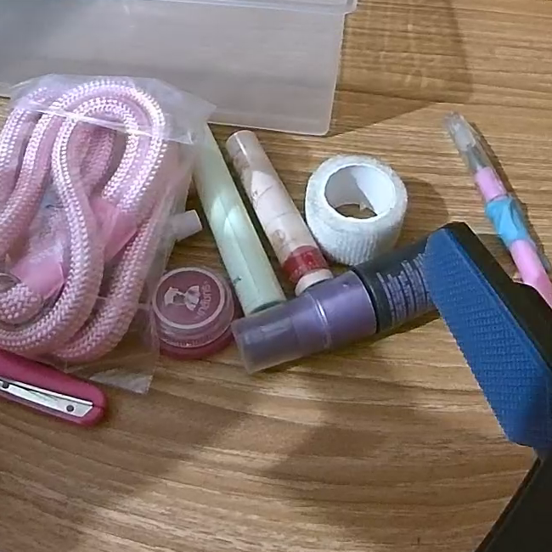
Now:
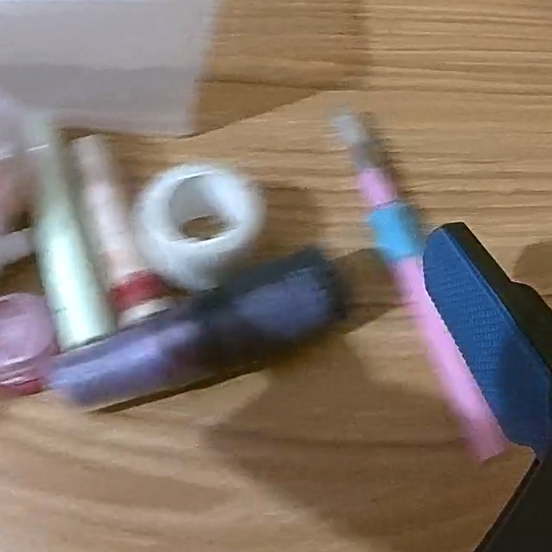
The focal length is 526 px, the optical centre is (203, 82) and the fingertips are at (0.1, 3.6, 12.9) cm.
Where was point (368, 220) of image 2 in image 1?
[484, 212]
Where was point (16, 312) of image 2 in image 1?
[190, 284]
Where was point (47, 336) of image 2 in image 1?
[225, 303]
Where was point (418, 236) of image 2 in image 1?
[524, 223]
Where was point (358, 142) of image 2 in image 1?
[469, 147]
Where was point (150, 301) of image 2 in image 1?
[318, 272]
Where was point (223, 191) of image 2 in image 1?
[374, 180]
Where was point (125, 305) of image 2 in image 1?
[294, 275]
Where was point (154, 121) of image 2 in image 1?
[294, 122]
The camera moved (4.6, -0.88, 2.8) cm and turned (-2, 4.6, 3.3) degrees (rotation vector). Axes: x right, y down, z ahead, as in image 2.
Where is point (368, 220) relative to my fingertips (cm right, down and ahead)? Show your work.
In image 1: (484, 212)
Lens distortion: too large to triangulate
Depth ≈ 18.2 cm
Right of the camera ≈ 6.1 cm
Down from the camera ≈ 5.1 cm
Offset = (right, down, depth) - fingertips = (6.1, 5.1, 18.2) - (0.1, 3.6, 12.9) = (6.0, 1.5, 5.3) cm
Between the fingers? no
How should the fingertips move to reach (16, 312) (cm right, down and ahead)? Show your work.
In image 1: (190, 284)
Lens distortion: too large to triangulate
Depth ≈ 14.8 cm
Right of the camera ≈ -5.9 cm
Down from the camera ≈ 7.3 cm
Offset = (right, down, depth) - fingertips = (-5.9, 7.3, 14.8) - (0.1, 3.6, 12.9) = (-6.0, 3.7, 1.9) cm
Between the fingers? no
